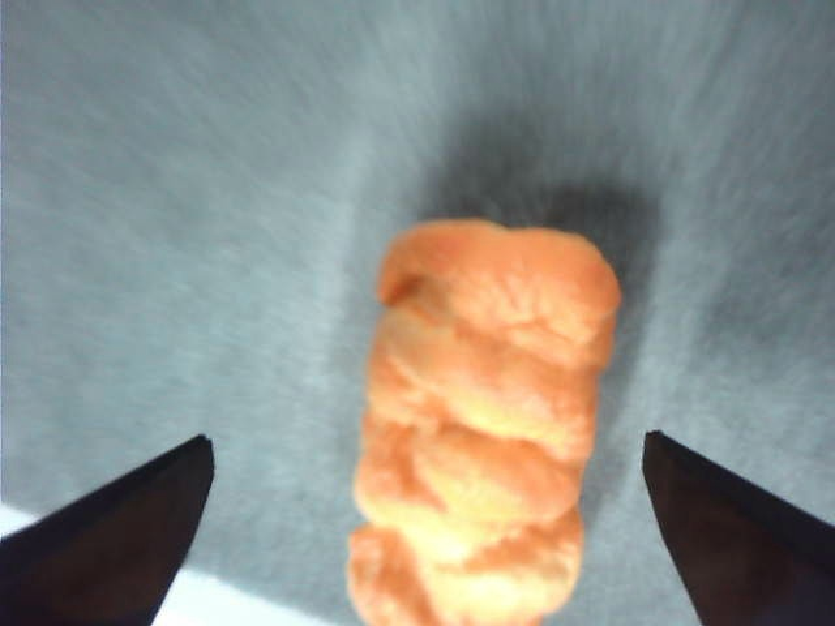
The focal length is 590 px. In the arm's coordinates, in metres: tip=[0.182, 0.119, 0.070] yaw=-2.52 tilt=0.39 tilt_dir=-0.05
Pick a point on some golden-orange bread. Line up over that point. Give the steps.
Golden-orange bread: pixel (483, 417)
Where the gripper would land: (435, 449)
Error right in the image ≈ 0.009 m
Error up in the image ≈ 0.008 m
Image right, in the arm's axes = (cos(yaw), sin(yaw)) = (cos(-2.52), sin(-2.52)) = (-0.813, -0.582)
Image up, in the arm's axes = (-sin(yaw), cos(yaw)) = (0.582, -0.813)
Move = error right * image right + error up * image up = 0.009 * (-0.813, -0.582) + 0.008 * (0.582, -0.813) = (-0.003, -0.012) m
Goal = tip + move = (0.182, 0.119) + (-0.003, -0.012) = (0.179, 0.107) m
Distance to move = sqrt((-0.003)^2 + (-0.012)^2) = 0.012 m
Lined up before the move (within 0.02 m)? 0.012 < 0.02, so yes
